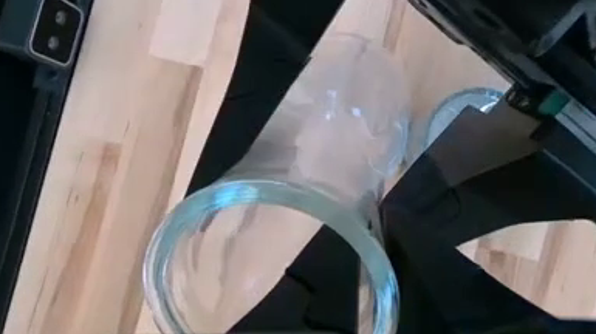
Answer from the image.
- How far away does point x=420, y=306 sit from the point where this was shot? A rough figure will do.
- Around 7 cm
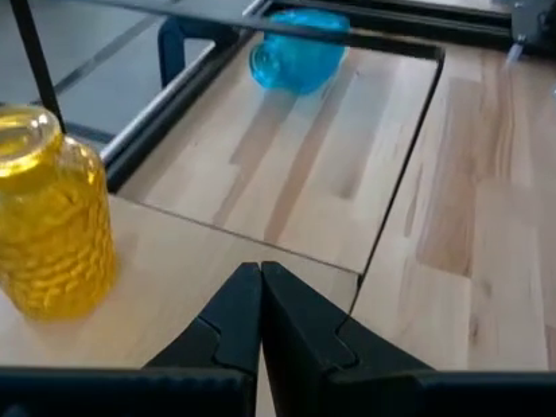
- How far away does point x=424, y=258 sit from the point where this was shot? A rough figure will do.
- Around 33 cm
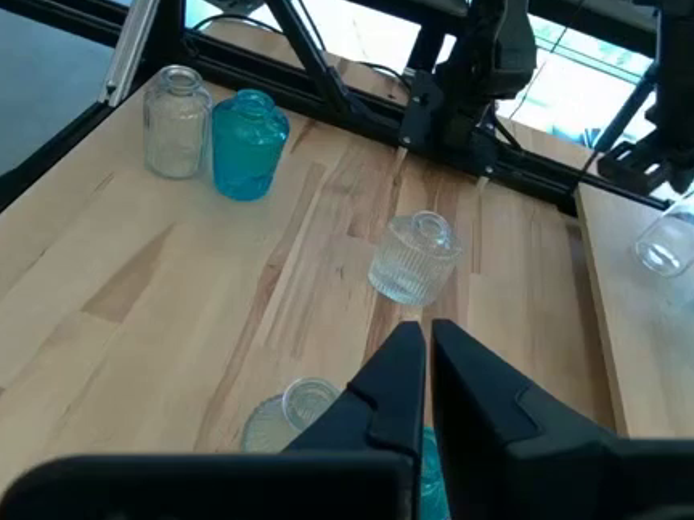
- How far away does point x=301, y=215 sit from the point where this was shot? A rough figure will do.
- Around 52 cm
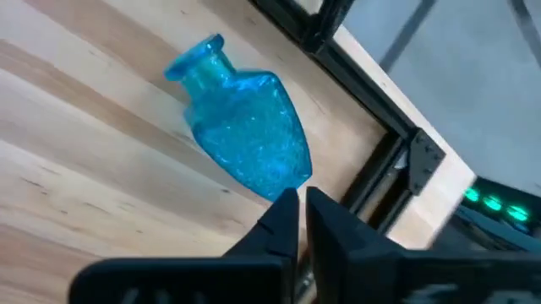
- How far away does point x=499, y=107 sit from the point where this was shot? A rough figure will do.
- Around 174 cm
